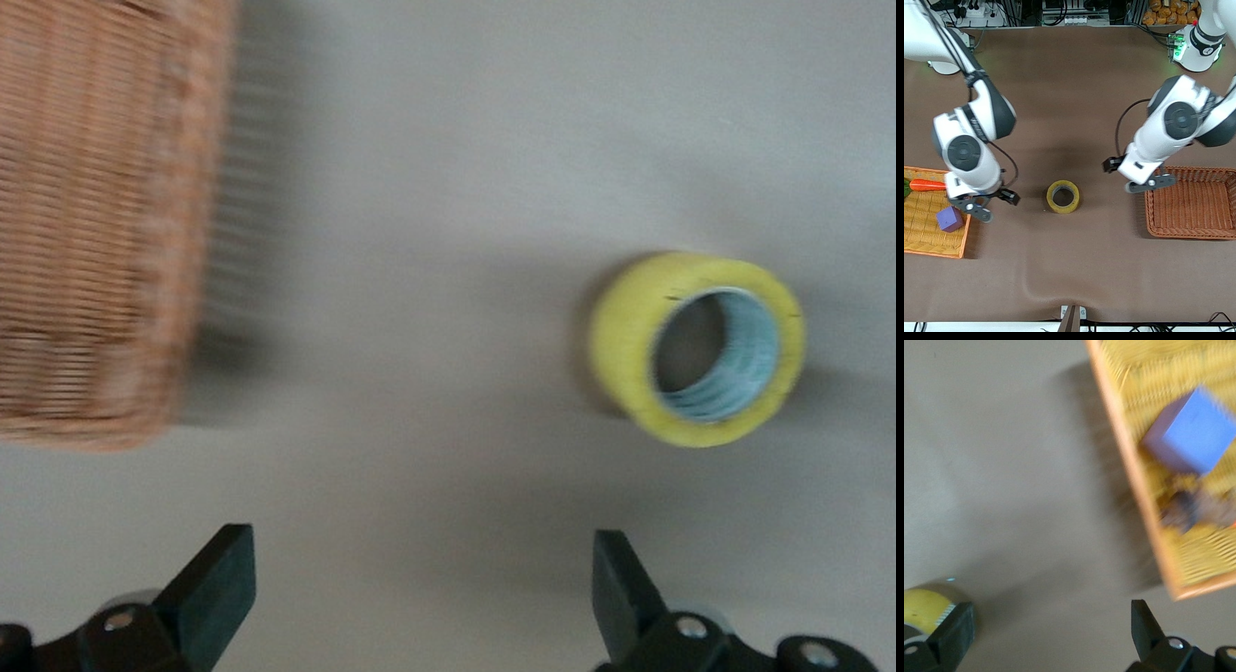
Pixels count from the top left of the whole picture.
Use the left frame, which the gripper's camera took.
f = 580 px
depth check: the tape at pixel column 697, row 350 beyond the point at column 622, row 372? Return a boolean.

true

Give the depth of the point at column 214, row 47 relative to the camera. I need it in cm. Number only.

23.8

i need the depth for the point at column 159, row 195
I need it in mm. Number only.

305

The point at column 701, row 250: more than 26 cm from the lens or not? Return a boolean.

true

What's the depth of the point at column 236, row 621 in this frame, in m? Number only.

0.144

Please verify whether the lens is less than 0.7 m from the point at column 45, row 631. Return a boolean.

true

